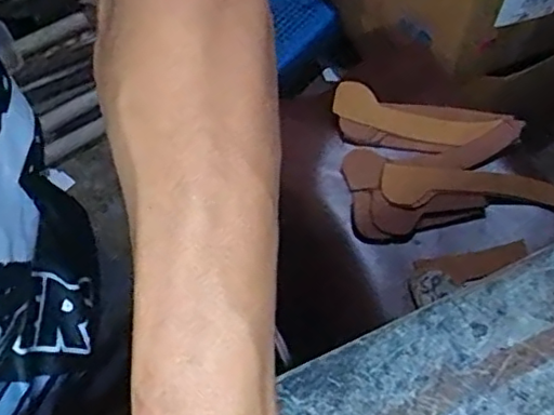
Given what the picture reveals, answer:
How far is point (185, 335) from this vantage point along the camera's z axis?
233mm

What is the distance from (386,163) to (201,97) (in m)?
0.545

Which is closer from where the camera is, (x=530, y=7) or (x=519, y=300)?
(x=519, y=300)

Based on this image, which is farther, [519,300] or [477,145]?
[477,145]

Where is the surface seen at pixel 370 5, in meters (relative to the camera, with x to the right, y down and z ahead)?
(0.194, -0.418, 1.334)

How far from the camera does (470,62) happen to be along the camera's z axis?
1.263 metres

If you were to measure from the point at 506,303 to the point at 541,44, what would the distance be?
39.55 inches

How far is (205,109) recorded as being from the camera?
233mm

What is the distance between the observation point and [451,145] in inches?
30.95

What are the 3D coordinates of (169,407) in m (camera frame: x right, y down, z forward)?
(-0.038, 0.071, 0.232)

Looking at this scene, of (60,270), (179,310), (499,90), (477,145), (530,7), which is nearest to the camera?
(179,310)

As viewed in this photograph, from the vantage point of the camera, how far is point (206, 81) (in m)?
0.233

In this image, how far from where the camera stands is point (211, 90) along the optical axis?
0.233m

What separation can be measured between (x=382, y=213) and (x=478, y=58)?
2.180 feet

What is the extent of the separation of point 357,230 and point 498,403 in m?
0.368

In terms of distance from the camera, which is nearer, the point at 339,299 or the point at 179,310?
the point at 179,310

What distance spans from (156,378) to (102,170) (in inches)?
18.52

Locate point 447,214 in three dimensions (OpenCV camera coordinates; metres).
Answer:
(0.195, 0.008, 0.735)

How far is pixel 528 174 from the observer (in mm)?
758

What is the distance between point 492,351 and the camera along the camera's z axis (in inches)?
15.30

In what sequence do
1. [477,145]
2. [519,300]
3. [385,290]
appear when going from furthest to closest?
[477,145]
[385,290]
[519,300]

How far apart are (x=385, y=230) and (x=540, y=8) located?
0.691 m

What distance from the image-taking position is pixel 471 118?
80.3 centimetres
